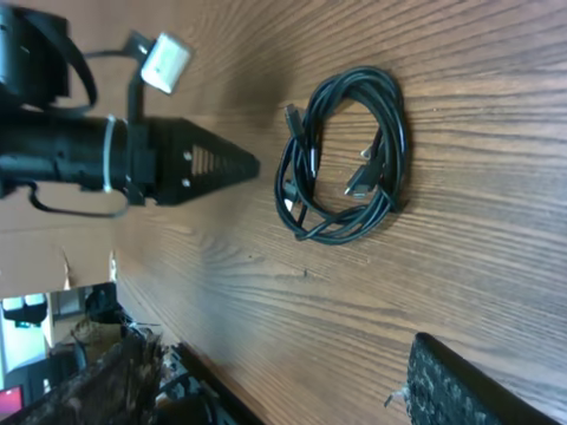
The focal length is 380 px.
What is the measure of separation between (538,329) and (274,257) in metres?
0.25

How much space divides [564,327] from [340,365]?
0.616 ft

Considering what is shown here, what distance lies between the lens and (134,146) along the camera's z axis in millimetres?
289

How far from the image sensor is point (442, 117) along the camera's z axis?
24.8cm

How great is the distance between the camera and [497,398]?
6.3cm

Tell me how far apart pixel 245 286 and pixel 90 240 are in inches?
24.80

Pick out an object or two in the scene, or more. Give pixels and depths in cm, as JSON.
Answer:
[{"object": "coil", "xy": [346, 155], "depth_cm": 31.7}]

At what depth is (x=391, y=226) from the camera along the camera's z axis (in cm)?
28.7

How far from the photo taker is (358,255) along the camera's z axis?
31.5 centimetres

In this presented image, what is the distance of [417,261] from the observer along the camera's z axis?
0.890 feet

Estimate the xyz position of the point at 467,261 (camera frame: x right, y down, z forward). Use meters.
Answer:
(0.117, 0.031, 0.242)

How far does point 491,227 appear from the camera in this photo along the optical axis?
22.8 cm

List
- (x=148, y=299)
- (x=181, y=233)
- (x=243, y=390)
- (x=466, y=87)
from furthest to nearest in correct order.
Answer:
1. (x=148, y=299)
2. (x=181, y=233)
3. (x=243, y=390)
4. (x=466, y=87)

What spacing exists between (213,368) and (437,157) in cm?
44.7

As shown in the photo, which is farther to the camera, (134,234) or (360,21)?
(134,234)

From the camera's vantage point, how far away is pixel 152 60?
0.939 ft

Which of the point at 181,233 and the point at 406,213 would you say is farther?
the point at 181,233

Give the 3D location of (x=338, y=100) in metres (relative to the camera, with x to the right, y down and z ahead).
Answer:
(0.044, -0.089, 0.303)
